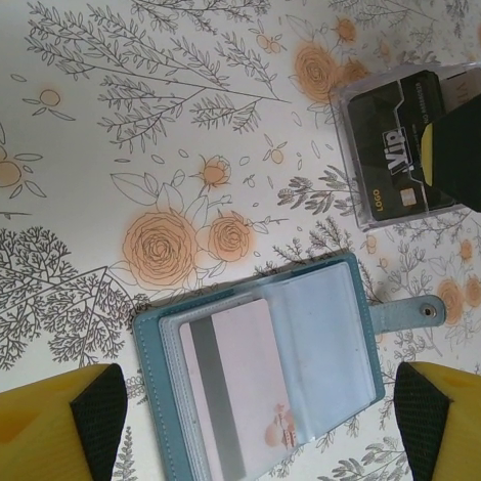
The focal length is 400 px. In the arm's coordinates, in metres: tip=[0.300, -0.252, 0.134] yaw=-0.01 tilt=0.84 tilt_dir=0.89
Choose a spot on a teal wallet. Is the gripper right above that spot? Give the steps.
Teal wallet: at (152, 381)
Where the gripper would land: (119, 344)
Gap right in the image: about 0.015 m
Gap up in the image: about -0.018 m
Image right, in the arm's axes = (cos(yaw), sin(yaw)) = (cos(-0.01), sin(-0.01)) = (1.000, -0.010)
Image up, in the arm's axes = (-sin(yaw), cos(yaw)) = (0.010, 1.000)
Move = gap right * image right + gap up * image up = 0.015 * (1.000, -0.010) + (-0.018) * (0.010, 1.000) = (0.015, -0.018) m
New position = tip + move = (0.300, -0.252) + (0.015, -0.018) = (0.315, -0.270) m
Distance to move = sqrt(0.015^2 + (-0.018)^2) = 0.023 m
Lined up (within 0.02 m)? 0.023 >= 0.02, so no
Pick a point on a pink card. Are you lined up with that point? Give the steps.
Pink card: at (249, 389)
Where the gripper would land: (119, 344)
Gap right in the image: about 0.066 m
Gap up in the image: about -0.026 m
Image right, in the arm's axes = (cos(yaw), sin(yaw)) = (cos(-0.01), sin(-0.01)) = (1.000, -0.010)
Image up, in the arm's axes = (-sin(yaw), cos(yaw)) = (0.010, 1.000)
Move = gap right * image right + gap up * image up = 0.066 * (1.000, -0.010) + (-0.026) * (0.010, 1.000) = (0.066, -0.027) m
New position = tip + move = (0.300, -0.252) + (0.066, -0.027) = (0.366, -0.279) m
Distance to move = sqrt(0.066^2 + (-0.027)^2) = 0.071 m
Lined up (within 0.02 m)? 0.071 >= 0.02, so no
